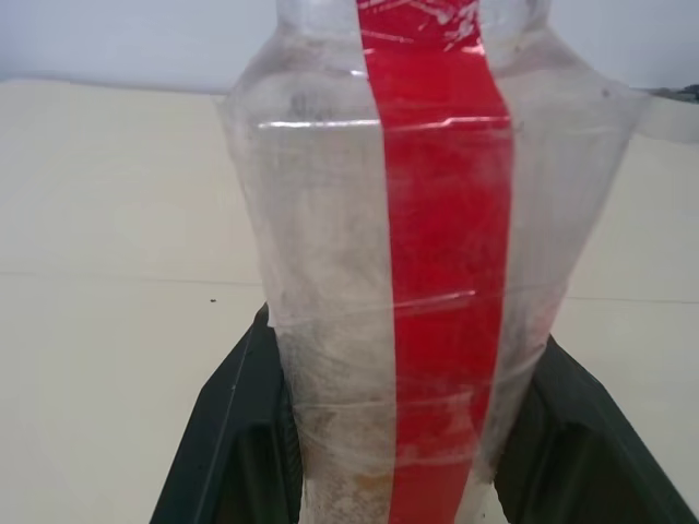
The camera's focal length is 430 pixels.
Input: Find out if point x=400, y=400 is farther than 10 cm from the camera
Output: no
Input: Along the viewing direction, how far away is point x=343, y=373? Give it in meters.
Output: Maybe 0.063 m.
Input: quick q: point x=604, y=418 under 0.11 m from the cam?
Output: yes
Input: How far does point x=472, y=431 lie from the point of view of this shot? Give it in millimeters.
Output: Roughly 64 mm.
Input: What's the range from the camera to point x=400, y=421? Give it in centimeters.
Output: It's about 6.2 cm away.
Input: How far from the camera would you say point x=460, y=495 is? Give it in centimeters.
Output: 6.9 cm or so.
